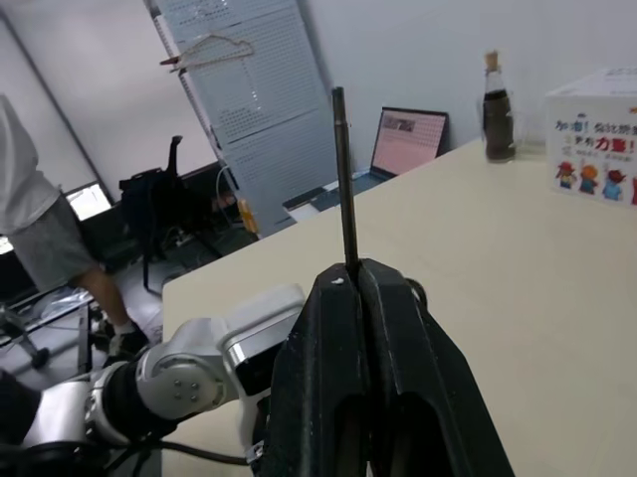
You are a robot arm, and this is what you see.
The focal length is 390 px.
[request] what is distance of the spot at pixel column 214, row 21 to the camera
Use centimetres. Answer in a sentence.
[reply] The spot at pixel column 214, row 21 sits about 130.6 centimetres away.
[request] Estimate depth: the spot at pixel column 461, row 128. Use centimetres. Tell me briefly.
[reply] Looks like 94.4 centimetres.
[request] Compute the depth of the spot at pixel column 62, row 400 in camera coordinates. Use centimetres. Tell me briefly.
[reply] Around 30.3 centimetres.
